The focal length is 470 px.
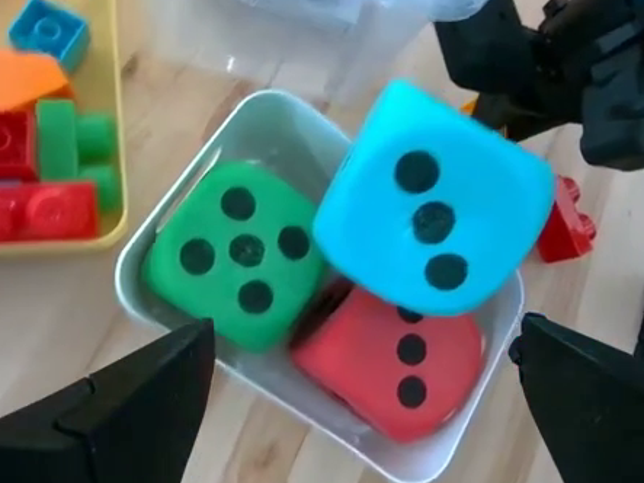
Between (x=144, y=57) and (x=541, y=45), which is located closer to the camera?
(x=541, y=45)

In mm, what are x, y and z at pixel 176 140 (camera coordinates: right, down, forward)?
(-97, -68, 316)

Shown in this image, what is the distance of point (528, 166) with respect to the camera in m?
0.18

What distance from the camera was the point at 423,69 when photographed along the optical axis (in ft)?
1.25

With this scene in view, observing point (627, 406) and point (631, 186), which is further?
point (631, 186)

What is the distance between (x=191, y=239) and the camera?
22.7cm

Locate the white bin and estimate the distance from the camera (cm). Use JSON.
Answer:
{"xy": [429, 457], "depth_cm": 24.8}

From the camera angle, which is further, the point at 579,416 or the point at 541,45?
the point at 541,45

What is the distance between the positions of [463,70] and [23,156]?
0.770 feet

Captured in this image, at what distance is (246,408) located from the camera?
299mm

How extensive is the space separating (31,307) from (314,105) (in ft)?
0.75

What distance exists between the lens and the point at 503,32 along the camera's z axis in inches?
9.75

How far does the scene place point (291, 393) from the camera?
11.97 inches

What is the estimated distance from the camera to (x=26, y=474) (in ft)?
0.16

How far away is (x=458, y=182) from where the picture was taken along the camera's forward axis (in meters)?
0.18

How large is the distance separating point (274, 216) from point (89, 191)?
3.89 inches

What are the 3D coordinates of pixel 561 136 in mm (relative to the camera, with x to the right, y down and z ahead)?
(208, -92, 409)

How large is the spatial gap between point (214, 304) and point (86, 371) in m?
0.11
